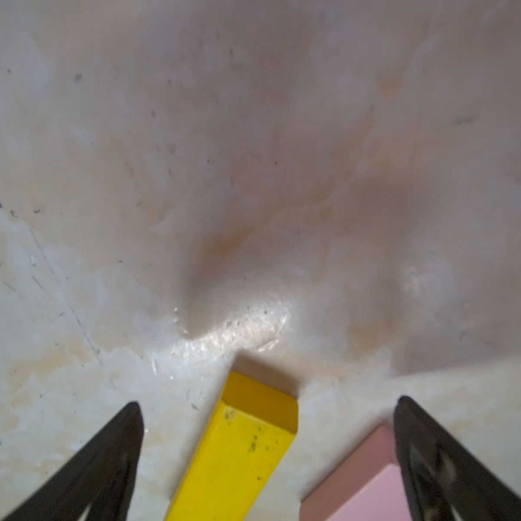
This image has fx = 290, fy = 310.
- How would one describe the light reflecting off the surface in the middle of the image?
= A bright, glossy highlight
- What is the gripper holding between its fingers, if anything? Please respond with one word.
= Nothing
- In the wrist cam, what up/down offset separates the end effector's pointing axis from the loose pink bar at (x=362, y=477)? Use m. Leave out the unit. Use signs: + is up.
= -0.027
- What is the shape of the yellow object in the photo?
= The yellow object appears to be a rectangular block with flat faces and straight edges.
- My fingers vs the loose yellow bar at (x=240, y=455): how far apart, left to right? Use m. Leave out the unit. Use signs: + is right.
= -0.008
- What is the depth value of the loose pink bar at (x=362, y=477)? Use m. Leave out the unit.
= 0.107
- Checking alignment with the loose pink bar at (x=362, y=477): does the arm go left or right?
= right
